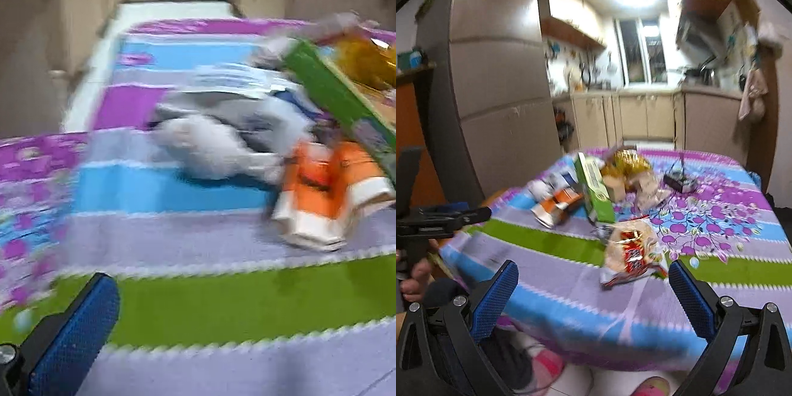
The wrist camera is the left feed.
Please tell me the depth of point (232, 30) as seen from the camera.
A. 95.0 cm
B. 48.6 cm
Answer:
B. 48.6 cm
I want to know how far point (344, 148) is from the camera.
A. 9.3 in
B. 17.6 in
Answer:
A. 9.3 in
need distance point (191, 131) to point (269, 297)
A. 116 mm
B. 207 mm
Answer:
A. 116 mm
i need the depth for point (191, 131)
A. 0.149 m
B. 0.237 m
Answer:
B. 0.237 m
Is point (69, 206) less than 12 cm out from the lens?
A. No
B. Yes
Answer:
A. No
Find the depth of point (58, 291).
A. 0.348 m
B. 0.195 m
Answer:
B. 0.195 m
